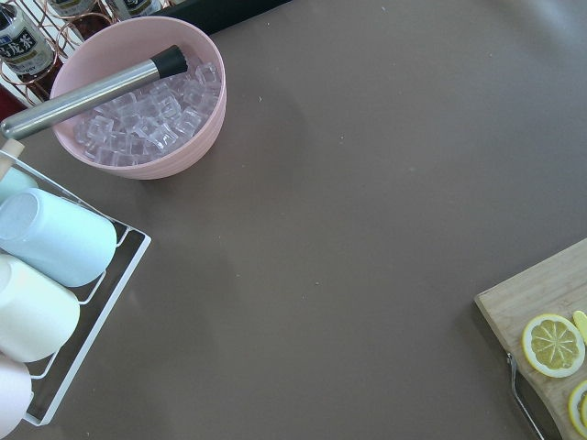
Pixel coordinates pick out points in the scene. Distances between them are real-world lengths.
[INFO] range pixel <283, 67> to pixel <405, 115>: 17.6 cm
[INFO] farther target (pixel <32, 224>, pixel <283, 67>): pixel <283, 67>
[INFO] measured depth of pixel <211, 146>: 50.6 cm
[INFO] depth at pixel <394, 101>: 54.2 cm
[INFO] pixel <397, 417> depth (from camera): 42.2 cm
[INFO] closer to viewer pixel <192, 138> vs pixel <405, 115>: pixel <192, 138>
